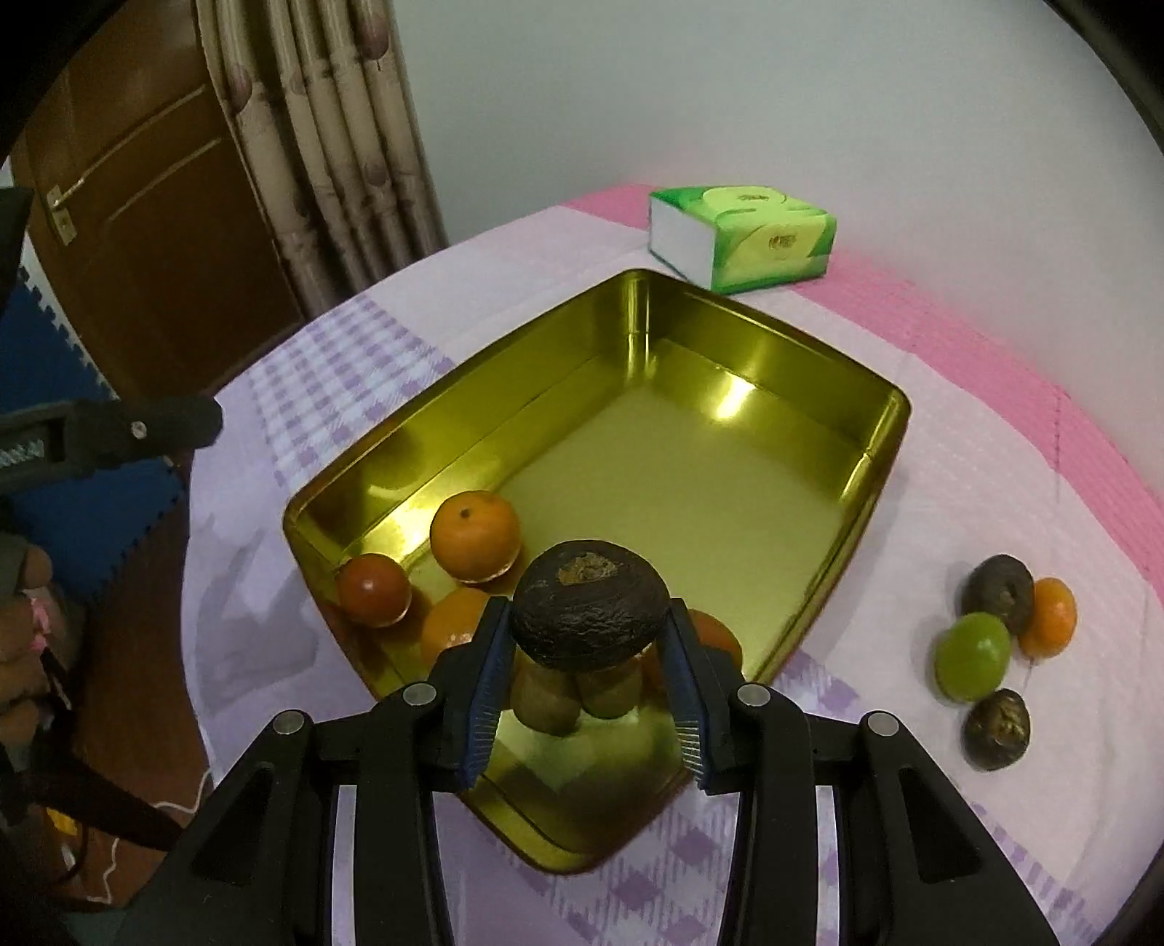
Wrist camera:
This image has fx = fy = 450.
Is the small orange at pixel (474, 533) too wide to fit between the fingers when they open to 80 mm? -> Nope.
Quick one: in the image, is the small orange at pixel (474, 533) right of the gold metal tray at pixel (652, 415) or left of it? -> Left.
